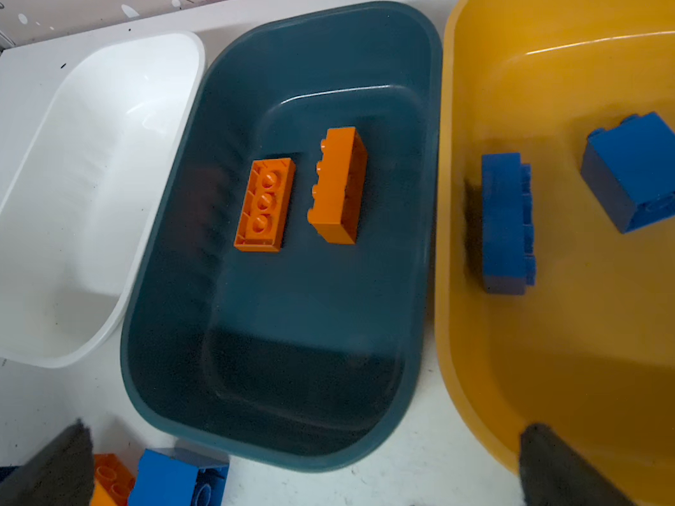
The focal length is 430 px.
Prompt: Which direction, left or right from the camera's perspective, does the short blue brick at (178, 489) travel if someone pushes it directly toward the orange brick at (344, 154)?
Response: right

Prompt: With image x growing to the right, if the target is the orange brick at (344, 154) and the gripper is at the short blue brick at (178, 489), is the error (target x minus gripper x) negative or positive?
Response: positive

